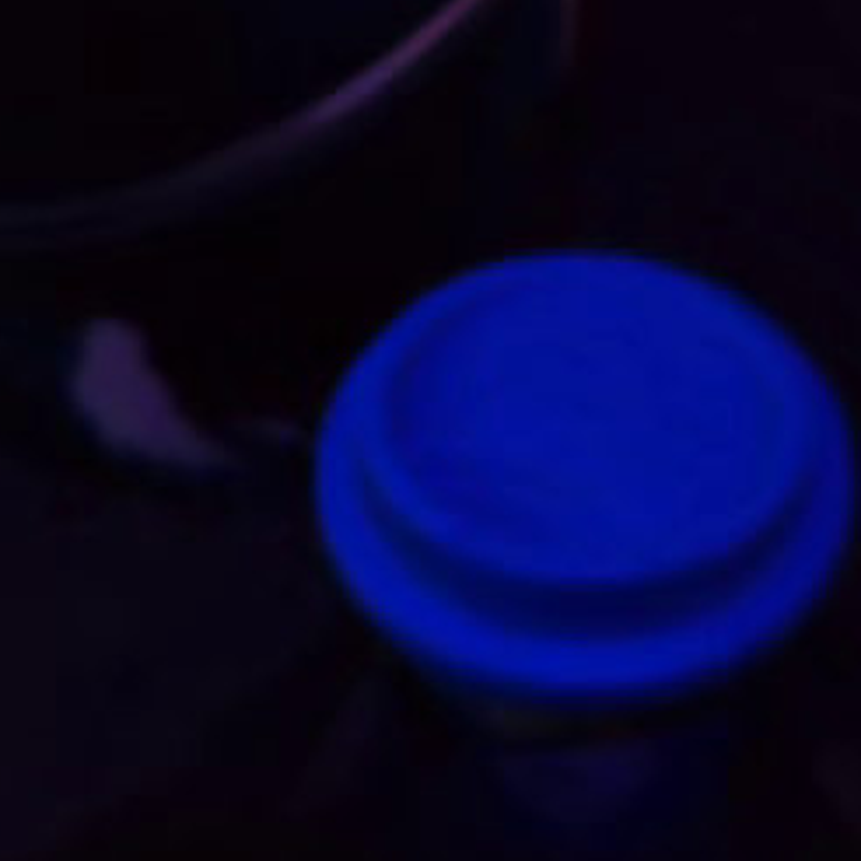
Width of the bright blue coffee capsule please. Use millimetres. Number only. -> 36
